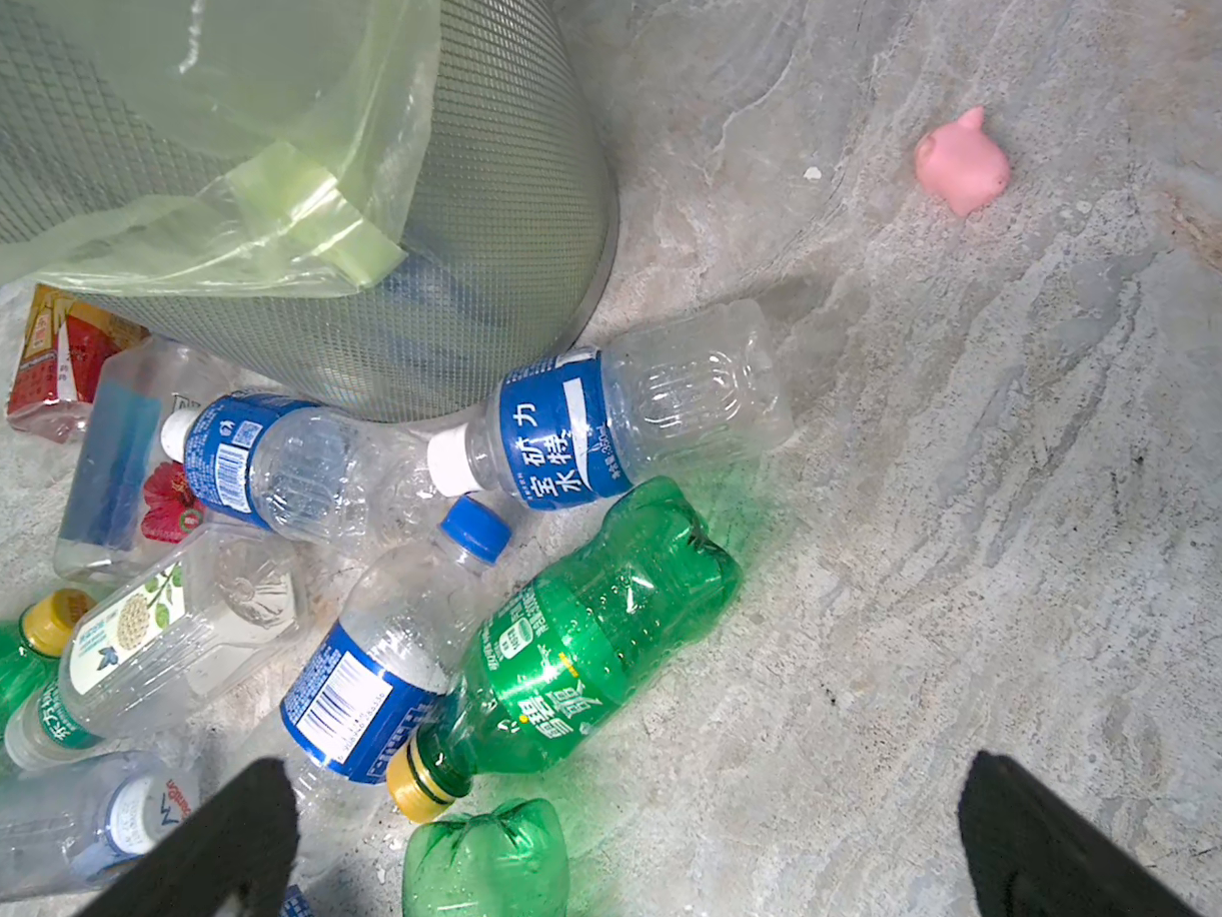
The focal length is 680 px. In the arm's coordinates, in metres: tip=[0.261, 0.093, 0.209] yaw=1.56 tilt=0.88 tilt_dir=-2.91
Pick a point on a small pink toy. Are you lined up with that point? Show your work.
Small pink toy: at (961, 162)
Spot straight below the gripper: (758, 730)
Error right in the picture ≈ 0.111 m
Error up in the picture ≈ 0.219 m
Picture right, in the arm's axes = (cos(yaw), sin(yaw)) = (cos(1.56), sin(1.56)) = (0.011, 1.000)
Picture up, in the arm's axes = (-sin(yaw), cos(yaw)) = (-1.000, 0.011)
Move = error right · picture right + error up · picture up = 0.111 · (0.011, 1.000) + 0.219 · (-1.000, 0.011) = (-0.218, 0.113) m
Target = tip + move = (0.261, 0.093) + (-0.218, 0.113) = (0.043, 0.206) m
Distance to move = √((-0.218)² + 0.113²) = 0.246 m
Lined up (within 0.02 m)? 0.246 ≥ 0.02, so no
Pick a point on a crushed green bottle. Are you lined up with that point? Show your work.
Crushed green bottle: at (487, 867)
Spot straight below the gripper: (758, 730)
Error right in the picture ≈ -0.098 m
Error up in the picture ≈ -0.041 m
Picture right, in the arm's axes = (cos(yaw), sin(yaw)) = (cos(1.56), sin(1.56)) = (0.011, 1.000)
Picture up, in the arm's axes = (-sin(yaw), cos(yaw)) = (-1.000, 0.011)
Move = error right · picture right + error up · picture up = -0.098 · (0.011, 1.000) + (-0.041) · (-1.000, 0.011) = (0.040, -0.098) m
Target = tip + move = (0.261, 0.093) + (0.040, -0.098) = (0.301, -0.005) m
Distance to move = √(0.040² + (-0.098)²) = 0.106 m
Lined up (within 0.02 m)? 0.106 ≥ 0.02, so no
